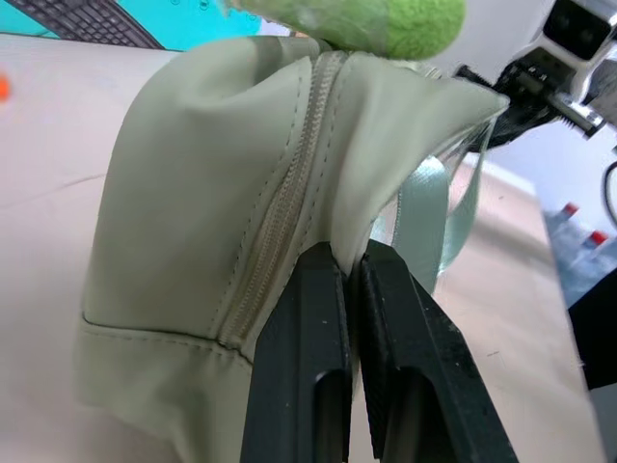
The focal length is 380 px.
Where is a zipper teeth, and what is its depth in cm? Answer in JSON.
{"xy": [281, 217], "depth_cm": 10.1}
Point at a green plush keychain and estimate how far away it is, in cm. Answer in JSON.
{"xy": [397, 29], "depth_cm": 10.4}
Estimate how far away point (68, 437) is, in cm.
14.5
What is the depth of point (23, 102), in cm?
34.1
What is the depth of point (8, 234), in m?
0.218
